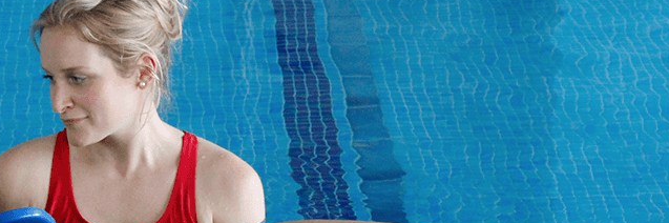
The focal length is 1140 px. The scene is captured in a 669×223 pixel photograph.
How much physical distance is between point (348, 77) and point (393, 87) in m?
0.19

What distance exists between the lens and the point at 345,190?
394 centimetres

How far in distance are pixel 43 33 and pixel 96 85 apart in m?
0.17

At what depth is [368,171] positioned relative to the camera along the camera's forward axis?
407 cm

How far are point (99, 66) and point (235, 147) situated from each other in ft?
5.97

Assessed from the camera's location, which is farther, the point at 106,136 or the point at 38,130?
the point at 38,130

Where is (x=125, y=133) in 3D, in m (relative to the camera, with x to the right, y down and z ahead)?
(-0.48, 0.05, 2.57)

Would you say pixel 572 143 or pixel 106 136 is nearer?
pixel 106 136

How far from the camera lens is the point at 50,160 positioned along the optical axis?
265 cm

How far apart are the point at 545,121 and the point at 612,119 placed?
247 millimetres

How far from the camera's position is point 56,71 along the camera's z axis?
2390 mm

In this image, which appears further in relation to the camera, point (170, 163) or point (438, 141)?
point (438, 141)

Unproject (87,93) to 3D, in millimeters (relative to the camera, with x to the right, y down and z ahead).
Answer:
(-524, -41, 2388)

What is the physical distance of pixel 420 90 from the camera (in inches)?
180

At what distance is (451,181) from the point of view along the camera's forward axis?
4.08 meters

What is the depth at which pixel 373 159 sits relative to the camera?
4140 mm

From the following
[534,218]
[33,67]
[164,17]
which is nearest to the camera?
[164,17]

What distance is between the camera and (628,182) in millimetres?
4107

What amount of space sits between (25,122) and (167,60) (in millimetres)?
1844

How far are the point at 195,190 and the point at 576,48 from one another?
265 centimetres

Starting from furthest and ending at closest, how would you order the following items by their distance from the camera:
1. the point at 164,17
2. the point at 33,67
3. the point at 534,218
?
the point at 33,67, the point at 534,218, the point at 164,17

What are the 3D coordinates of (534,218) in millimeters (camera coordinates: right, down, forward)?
(653, 356, 3897)

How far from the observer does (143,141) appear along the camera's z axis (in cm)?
264
